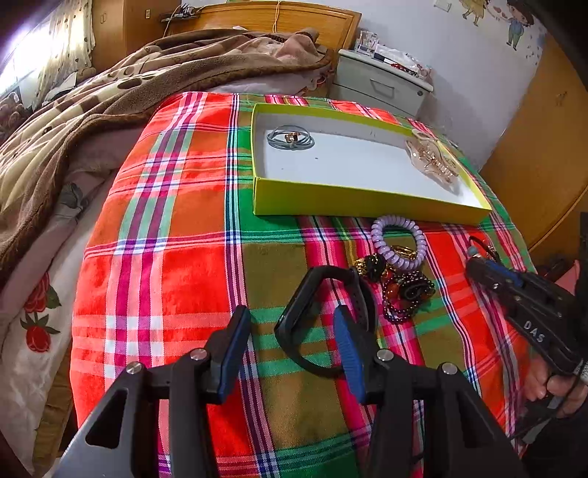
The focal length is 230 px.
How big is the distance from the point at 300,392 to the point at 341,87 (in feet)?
3.300

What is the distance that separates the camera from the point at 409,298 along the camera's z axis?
13.3 cm

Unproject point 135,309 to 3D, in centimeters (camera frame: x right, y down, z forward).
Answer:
(-9.3, 3.4, 11.0)

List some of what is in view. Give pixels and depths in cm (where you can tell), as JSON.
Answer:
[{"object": "brown blanket", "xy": [110, 99]}, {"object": "black band", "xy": [323, 320]}, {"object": "purple tie", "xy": [399, 243]}, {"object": "white nightstand", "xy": [382, 85], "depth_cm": 65.6}]

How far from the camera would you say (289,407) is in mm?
99

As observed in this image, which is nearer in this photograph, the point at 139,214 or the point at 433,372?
the point at 433,372

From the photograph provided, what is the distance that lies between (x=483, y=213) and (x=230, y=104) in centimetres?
35.1

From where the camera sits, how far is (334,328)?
0.389ft

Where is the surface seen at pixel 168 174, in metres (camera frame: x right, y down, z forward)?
(-0.109, -0.070, 0.173)

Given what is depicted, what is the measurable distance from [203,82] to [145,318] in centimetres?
48.0

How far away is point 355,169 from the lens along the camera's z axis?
21.5cm

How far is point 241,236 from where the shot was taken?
14.8 cm

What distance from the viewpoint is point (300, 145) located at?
221 mm

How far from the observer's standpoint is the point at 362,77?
2.178 feet

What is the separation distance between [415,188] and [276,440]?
26.2cm

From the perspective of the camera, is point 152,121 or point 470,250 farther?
point 152,121

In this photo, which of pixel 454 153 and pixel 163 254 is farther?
pixel 454 153

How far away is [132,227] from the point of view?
138mm
